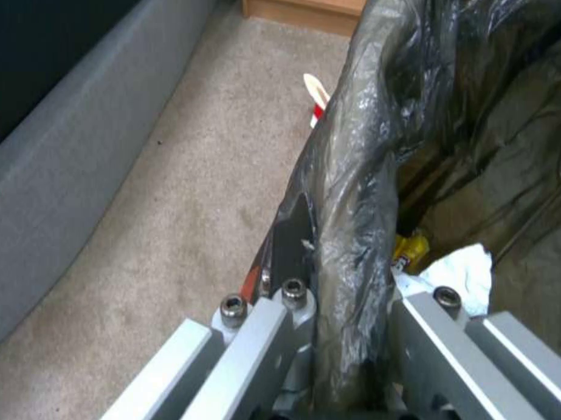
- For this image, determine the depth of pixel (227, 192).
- 0.615 meters
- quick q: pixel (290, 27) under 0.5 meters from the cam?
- no
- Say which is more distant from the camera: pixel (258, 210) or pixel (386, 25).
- pixel (258, 210)
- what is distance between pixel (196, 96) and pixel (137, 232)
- 0.310 meters
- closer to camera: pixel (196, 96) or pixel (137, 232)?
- pixel (137, 232)
